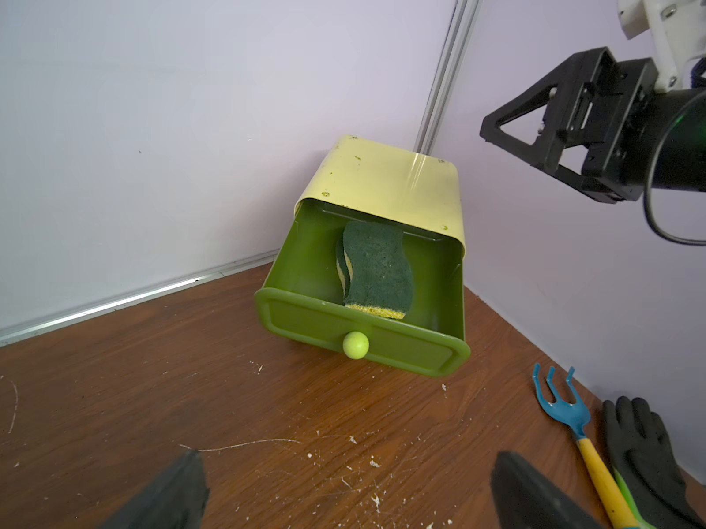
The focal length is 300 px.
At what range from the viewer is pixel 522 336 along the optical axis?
56.2cm

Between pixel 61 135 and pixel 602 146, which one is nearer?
pixel 602 146

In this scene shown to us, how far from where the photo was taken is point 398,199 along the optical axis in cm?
36.2

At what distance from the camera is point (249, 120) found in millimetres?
449

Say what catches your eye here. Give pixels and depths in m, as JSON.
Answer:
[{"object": "sponge", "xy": [375, 265], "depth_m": 0.327}, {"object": "black glove", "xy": [642, 457], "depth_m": 0.412}]

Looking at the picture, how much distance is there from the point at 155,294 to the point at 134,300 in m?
0.028

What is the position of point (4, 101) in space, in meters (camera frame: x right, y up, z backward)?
(-0.342, 0.150, -0.295)

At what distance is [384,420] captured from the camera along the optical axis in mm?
394

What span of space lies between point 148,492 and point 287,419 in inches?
13.11

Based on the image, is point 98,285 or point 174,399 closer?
point 174,399

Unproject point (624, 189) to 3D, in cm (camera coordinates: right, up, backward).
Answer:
(19.5, 5.0, -22.3)

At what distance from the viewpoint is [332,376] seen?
0.425m

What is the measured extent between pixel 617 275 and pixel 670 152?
388 mm

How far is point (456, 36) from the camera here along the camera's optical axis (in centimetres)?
60.1

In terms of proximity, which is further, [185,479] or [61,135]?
[61,135]

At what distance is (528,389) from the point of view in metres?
0.479

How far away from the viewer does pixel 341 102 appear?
52.9cm

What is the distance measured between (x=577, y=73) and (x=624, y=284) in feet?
1.424
